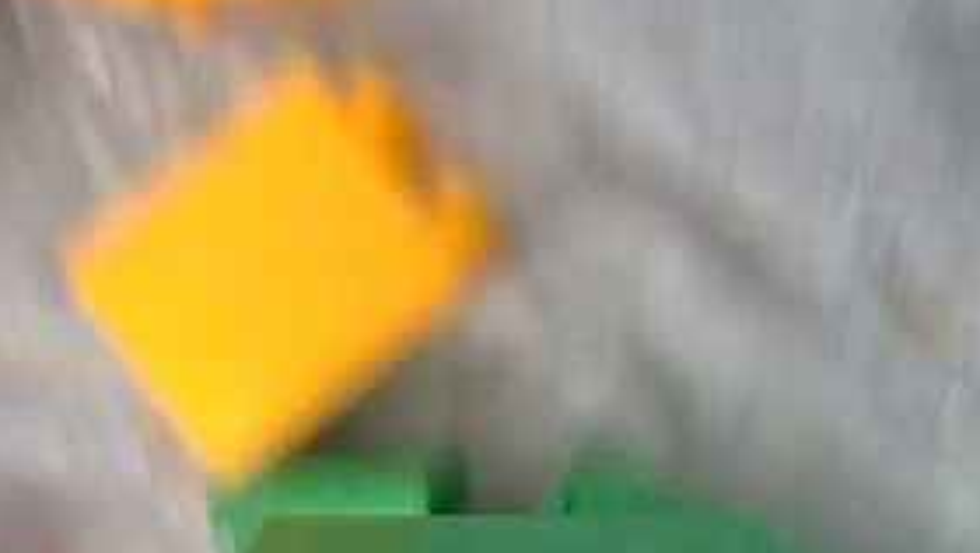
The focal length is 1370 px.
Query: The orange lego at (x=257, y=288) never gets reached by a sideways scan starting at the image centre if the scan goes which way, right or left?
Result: right
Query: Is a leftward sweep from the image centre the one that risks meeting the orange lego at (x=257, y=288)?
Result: yes
